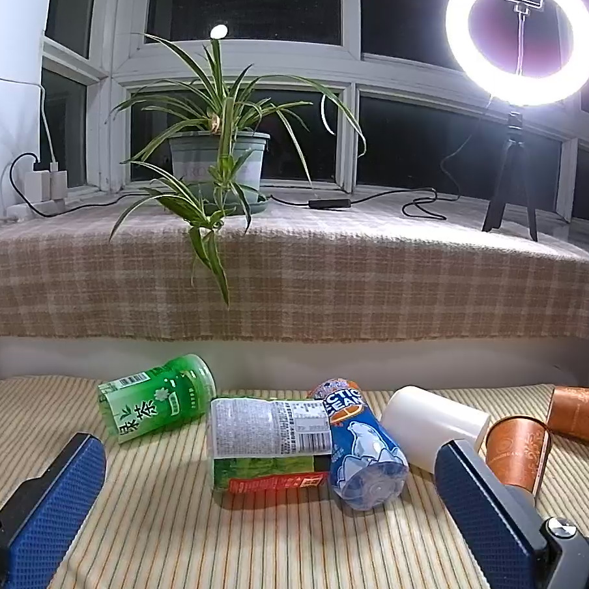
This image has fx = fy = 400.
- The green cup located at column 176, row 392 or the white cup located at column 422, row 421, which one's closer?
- That's the white cup.
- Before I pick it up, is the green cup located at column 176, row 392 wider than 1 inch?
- Yes.
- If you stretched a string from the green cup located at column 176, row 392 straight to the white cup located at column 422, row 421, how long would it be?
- Somewhere around 9 inches.
